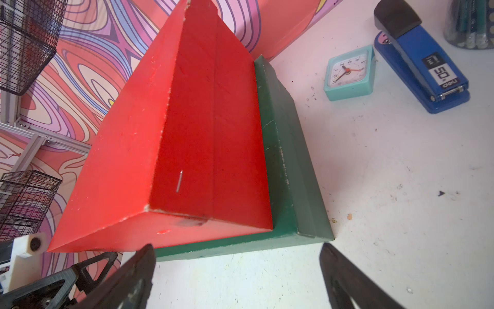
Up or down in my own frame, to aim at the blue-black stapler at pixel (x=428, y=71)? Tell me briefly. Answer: Up, in the camera frame.
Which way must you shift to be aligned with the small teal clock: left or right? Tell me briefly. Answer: Confirmed: right.
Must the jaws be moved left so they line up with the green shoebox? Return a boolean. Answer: false
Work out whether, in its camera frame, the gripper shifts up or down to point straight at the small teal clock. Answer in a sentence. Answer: Go up.
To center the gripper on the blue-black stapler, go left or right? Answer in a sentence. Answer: That's right.
